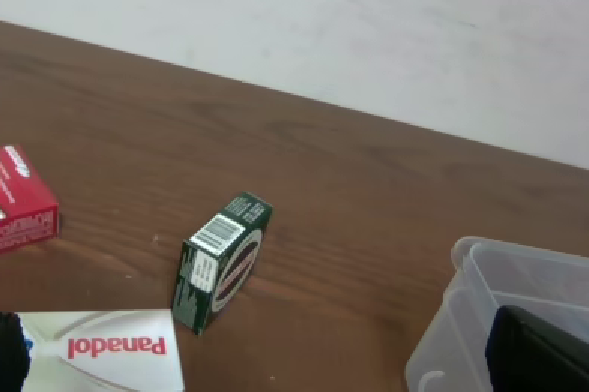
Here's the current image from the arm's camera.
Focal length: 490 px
On the screen, to get to the small green box at pixel <220, 251>, which vertical direction does the white box at pixel <102, 353> need to take? up
Could you check if the white box at pixel <102, 353> is to the left or right of the small green box at pixel <220, 251> in this image? left
